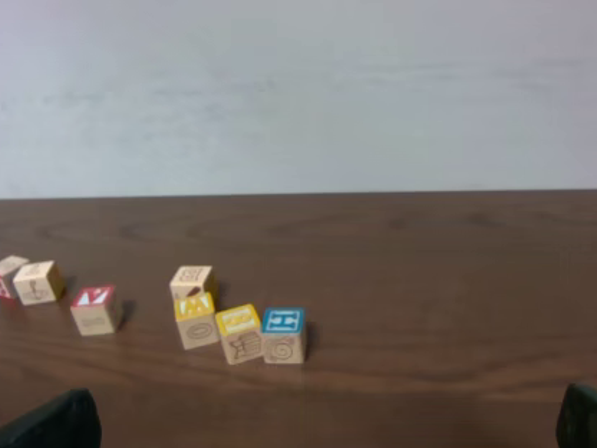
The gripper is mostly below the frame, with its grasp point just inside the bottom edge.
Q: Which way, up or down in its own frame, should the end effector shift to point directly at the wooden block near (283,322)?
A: Down
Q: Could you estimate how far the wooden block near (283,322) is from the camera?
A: 34.1cm
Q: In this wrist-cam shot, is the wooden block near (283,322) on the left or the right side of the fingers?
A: Left
